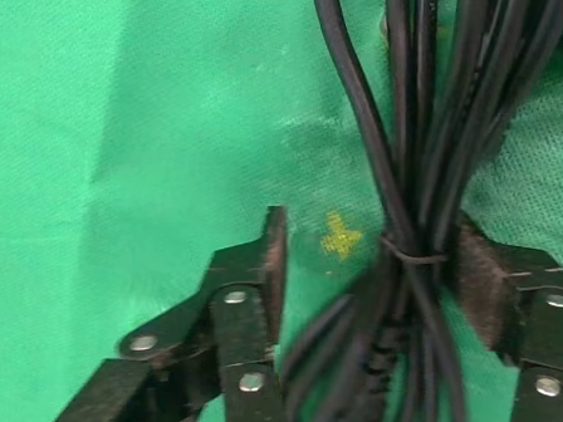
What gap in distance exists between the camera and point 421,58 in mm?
125

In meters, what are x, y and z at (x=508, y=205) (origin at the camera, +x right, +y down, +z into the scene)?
(0.064, -0.002, 0.150)

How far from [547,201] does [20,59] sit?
17.4 centimetres

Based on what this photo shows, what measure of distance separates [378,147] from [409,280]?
3.6cm

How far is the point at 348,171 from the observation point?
0.533ft

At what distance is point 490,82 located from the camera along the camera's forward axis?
112mm

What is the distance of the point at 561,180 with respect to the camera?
14.3cm

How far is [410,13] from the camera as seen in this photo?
0.407 ft

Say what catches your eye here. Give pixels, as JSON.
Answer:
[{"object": "cable", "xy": [427, 138]}]

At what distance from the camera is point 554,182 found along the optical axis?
143 millimetres

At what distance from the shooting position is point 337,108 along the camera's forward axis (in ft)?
0.517

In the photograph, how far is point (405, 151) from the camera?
131 millimetres

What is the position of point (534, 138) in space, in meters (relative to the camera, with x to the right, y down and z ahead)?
(0.068, -0.020, 0.142)
